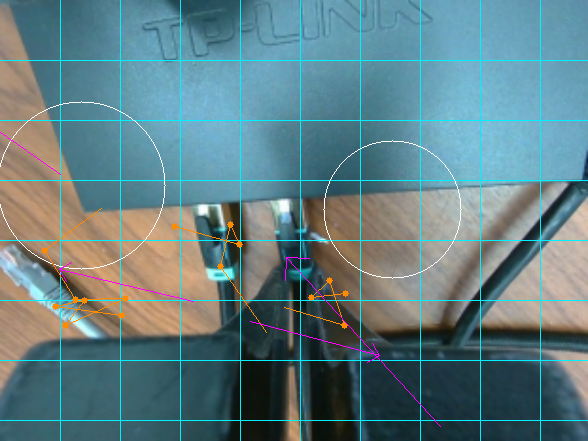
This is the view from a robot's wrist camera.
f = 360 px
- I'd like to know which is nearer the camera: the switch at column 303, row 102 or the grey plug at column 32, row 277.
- The switch.
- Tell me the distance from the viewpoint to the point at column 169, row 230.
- Approx. 15.4 cm.
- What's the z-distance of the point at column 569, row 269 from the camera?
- Approx. 13.4 cm.
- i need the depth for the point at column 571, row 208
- Approx. 11.3 cm.
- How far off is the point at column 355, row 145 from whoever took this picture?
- Approx. 10.2 cm.
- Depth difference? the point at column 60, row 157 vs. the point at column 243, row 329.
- Approx. 6.6 cm.
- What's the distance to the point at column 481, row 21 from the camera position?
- Approx. 8.7 cm.
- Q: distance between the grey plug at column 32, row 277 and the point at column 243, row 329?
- Approx. 13.7 cm.
